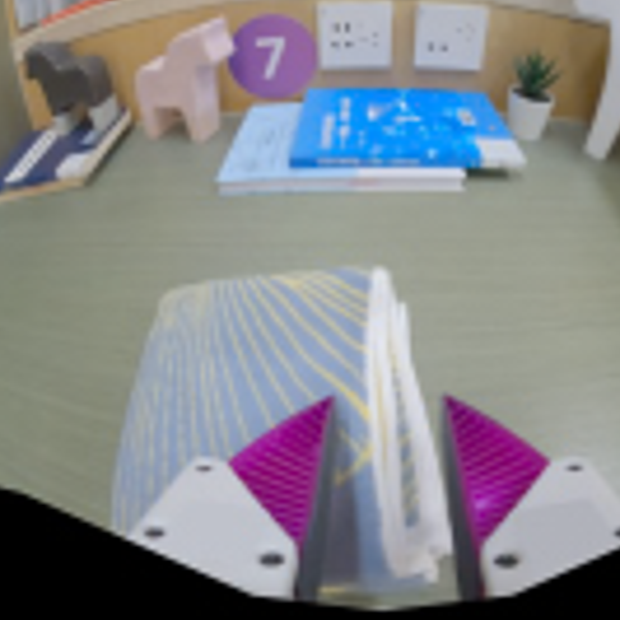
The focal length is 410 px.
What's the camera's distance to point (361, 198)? About 374 millimetres from the camera.
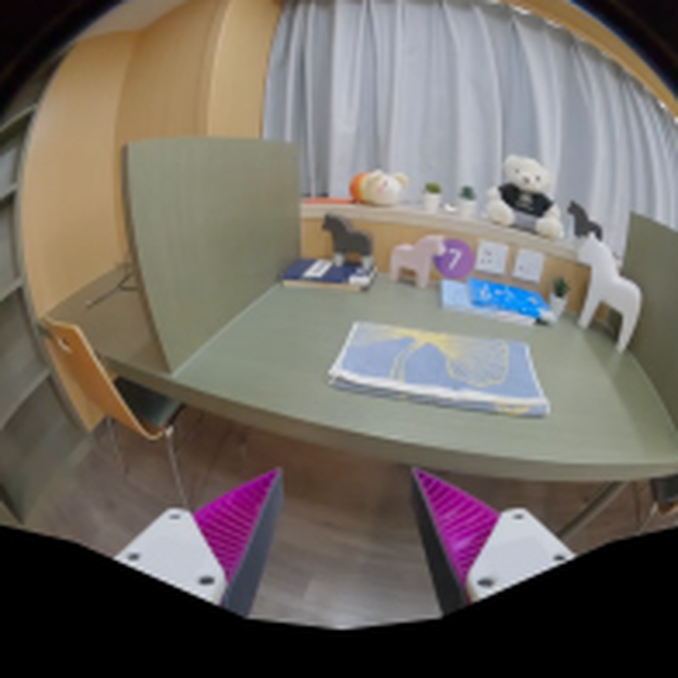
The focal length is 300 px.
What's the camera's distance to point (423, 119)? About 995 millimetres from the camera.
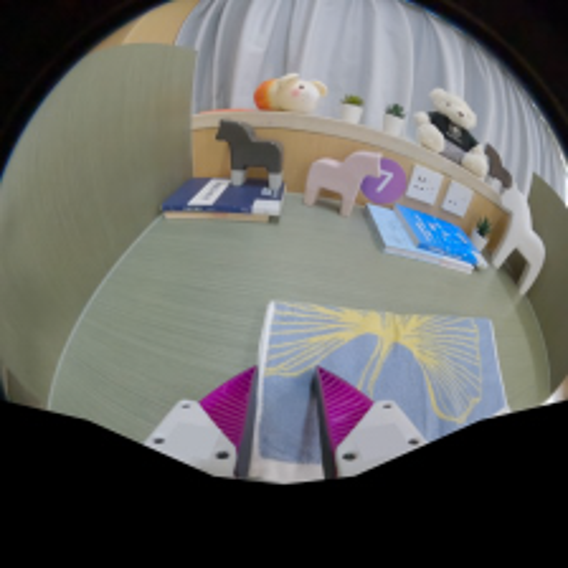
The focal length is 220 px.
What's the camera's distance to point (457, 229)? About 447 millimetres from the camera.
